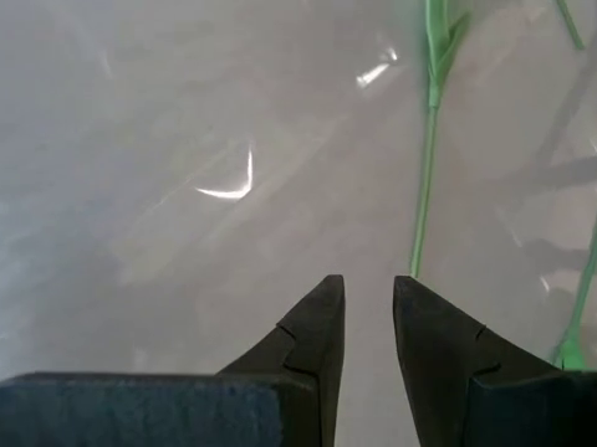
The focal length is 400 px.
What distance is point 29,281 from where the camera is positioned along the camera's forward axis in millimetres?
161

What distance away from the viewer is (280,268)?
0.688 feet

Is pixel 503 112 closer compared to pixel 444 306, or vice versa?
pixel 444 306

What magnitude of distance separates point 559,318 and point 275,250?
0.895ft

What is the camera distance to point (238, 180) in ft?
0.670

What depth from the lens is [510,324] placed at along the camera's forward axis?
294mm

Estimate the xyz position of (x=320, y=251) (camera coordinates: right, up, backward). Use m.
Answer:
(0.012, -0.015, -0.222)

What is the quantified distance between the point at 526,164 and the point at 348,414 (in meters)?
0.252

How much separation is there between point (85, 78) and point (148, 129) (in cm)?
3.1

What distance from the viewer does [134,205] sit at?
7.13 inches

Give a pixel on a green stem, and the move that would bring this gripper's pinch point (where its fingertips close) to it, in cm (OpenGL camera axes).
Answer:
(424,198), offset (6.4, 3.7, -15.4)

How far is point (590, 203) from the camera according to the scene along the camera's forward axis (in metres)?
0.374

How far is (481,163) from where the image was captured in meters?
0.298

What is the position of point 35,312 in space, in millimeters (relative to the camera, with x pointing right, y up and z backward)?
(-99, -34, -161)

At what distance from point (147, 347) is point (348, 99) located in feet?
0.563

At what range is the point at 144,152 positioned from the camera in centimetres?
18.5

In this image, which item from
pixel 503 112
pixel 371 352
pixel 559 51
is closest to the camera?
pixel 371 352

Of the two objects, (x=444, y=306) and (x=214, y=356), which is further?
(x=214, y=356)
